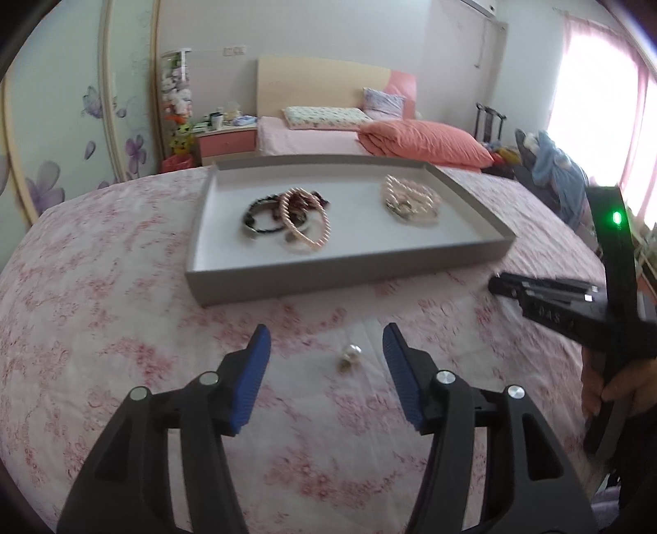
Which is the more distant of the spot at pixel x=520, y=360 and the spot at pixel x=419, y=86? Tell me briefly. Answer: The spot at pixel x=419, y=86, by depth.
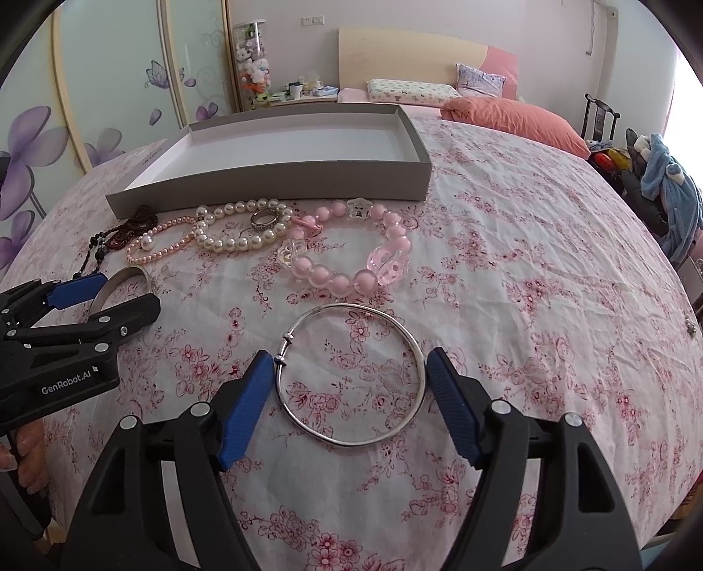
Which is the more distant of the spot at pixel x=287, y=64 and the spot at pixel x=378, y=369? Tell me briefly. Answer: The spot at pixel x=287, y=64, by depth.
